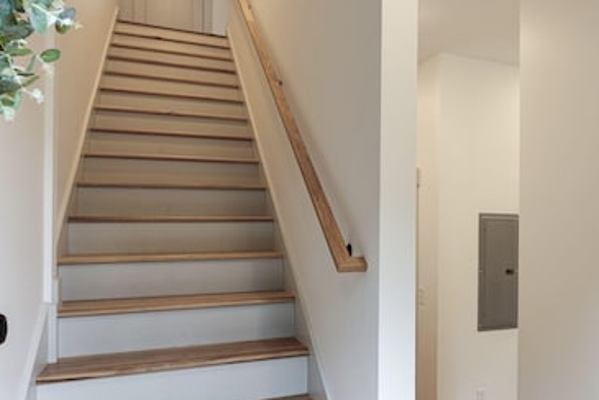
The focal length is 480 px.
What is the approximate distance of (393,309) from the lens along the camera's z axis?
134cm

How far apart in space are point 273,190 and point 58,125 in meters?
0.99

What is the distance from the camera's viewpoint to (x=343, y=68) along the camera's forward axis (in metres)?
1.64

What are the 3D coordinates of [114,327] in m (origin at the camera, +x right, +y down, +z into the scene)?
(-0.72, 0.51, 1.95)

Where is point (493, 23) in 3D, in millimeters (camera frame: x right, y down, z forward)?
(1216, -1091, 2983)

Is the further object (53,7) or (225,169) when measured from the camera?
(225,169)

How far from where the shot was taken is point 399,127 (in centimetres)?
137

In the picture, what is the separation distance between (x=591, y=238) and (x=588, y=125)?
502 mm

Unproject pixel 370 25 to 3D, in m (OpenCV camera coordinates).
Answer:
(0.22, -0.51, 1.45)

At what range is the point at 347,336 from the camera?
157 cm

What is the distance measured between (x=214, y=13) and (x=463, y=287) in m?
4.04

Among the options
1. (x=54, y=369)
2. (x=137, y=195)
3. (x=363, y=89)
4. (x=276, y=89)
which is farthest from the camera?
(x=137, y=195)

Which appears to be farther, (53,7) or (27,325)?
(27,325)

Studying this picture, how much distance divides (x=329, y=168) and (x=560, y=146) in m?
1.22

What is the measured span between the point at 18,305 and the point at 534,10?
2575mm

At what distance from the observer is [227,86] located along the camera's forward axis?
3.81m

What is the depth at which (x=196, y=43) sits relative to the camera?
4.36 m

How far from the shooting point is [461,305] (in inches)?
135

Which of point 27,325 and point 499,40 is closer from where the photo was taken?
point 27,325

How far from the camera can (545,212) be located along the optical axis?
2.27 meters

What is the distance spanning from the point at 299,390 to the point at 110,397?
685 millimetres

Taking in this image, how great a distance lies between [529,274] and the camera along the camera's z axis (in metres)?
2.36

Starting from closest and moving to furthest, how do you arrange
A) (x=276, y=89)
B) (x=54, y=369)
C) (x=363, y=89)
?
(x=363, y=89)
(x=54, y=369)
(x=276, y=89)
